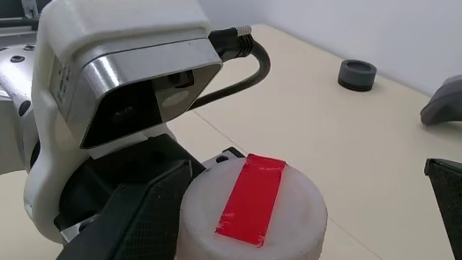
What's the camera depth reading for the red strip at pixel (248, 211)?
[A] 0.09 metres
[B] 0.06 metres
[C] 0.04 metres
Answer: [A]
